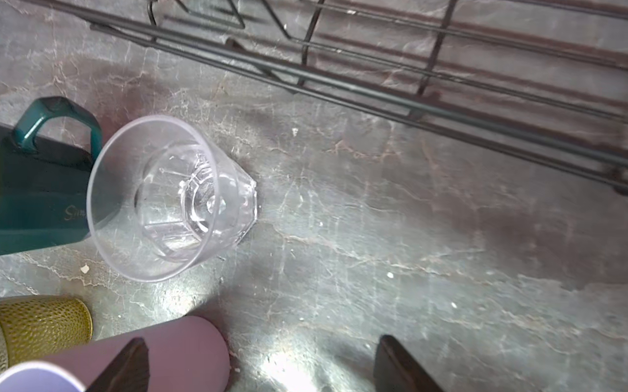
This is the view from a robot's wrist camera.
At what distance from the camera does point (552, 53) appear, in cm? Point (552, 53) sits about 22.4 centimetres away.
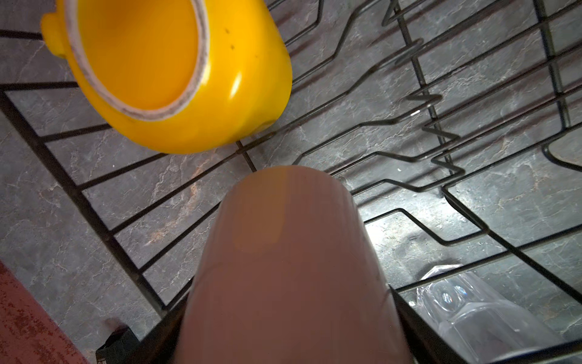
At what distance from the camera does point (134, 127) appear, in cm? Point (134, 127) sits about 7.8 centimetres away.
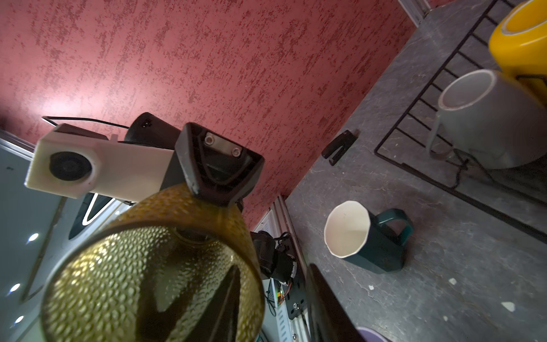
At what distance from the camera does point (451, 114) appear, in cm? Point (451, 114) sits about 23.1 centimetres away.
